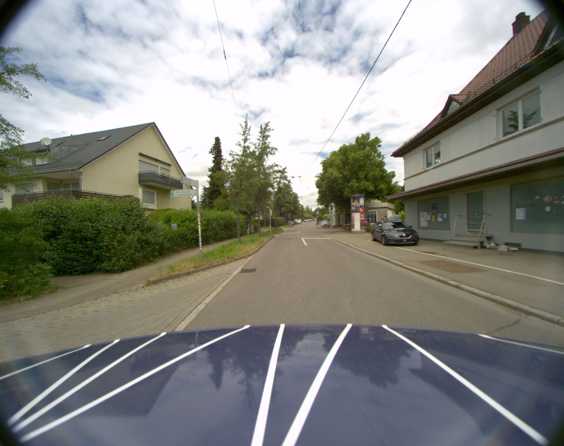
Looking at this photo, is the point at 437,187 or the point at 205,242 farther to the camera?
the point at 205,242

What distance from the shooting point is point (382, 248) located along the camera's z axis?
11.4m

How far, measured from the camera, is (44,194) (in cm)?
1570

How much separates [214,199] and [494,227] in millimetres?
31795

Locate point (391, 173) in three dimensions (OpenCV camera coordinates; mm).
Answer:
(12482, -5924, 22685)

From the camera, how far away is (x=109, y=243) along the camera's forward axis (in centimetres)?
755

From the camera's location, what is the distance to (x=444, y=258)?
8.00 meters

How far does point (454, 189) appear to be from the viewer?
9.87 metres

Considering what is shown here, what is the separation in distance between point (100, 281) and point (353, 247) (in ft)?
39.6

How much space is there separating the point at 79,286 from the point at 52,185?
16.2 m

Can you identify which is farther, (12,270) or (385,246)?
(385,246)

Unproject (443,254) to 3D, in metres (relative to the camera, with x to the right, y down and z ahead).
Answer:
(7.12, 1.28, 8.79)

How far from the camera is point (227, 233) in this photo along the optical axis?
60.4 feet

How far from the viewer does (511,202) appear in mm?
7782

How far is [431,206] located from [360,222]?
8.76 m

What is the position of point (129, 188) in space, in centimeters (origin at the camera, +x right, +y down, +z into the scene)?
(-1411, -340, 1818)

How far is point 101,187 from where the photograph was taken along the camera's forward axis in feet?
52.3

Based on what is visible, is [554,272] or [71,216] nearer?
[554,272]

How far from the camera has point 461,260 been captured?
7410mm

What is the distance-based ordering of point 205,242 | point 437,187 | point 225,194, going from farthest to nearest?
point 225,194
point 205,242
point 437,187

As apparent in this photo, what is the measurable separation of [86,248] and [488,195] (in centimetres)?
1680

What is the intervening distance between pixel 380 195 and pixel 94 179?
26615 mm

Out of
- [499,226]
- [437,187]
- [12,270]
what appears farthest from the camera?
[437,187]
